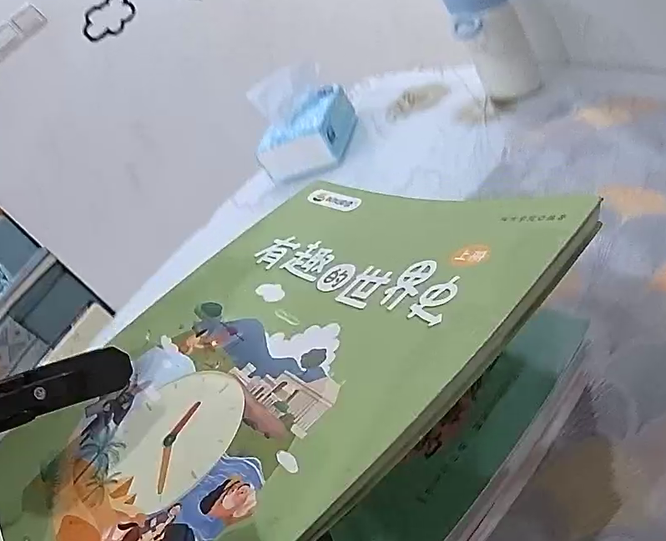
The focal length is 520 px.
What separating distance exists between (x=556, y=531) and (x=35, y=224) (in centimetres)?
149.1

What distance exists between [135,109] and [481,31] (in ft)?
3.91

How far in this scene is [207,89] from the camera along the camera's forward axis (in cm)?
151.2

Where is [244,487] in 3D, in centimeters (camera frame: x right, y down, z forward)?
(-2.3, 5.8, 12.7)

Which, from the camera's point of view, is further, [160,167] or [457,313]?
[160,167]

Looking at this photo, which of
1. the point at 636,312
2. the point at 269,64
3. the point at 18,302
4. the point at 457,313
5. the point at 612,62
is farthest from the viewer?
the point at 269,64

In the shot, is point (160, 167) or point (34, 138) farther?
point (160, 167)

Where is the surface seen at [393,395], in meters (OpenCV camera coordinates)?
(0.016, 0.031, 0.127)

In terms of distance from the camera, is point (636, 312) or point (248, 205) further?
point (248, 205)

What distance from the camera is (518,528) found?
187 mm

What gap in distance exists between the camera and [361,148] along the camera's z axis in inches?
22.28

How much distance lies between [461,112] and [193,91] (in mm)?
1170

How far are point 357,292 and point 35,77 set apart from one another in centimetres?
144.3

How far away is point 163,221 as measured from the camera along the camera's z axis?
4.915 ft

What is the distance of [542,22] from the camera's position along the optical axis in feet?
1.67

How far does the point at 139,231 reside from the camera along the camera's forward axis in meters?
1.47

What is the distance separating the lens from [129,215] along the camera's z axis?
1.45m

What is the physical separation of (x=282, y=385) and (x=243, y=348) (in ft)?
0.11

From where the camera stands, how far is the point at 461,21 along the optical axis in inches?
18.12

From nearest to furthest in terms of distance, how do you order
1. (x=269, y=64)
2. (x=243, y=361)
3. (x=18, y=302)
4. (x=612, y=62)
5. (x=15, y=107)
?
(x=243, y=361), (x=612, y=62), (x=15, y=107), (x=18, y=302), (x=269, y=64)

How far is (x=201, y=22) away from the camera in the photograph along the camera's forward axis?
1.48 metres

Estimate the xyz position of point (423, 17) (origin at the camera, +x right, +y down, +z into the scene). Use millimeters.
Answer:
(421, -1116, 2022)

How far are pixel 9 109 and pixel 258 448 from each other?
1.46 m
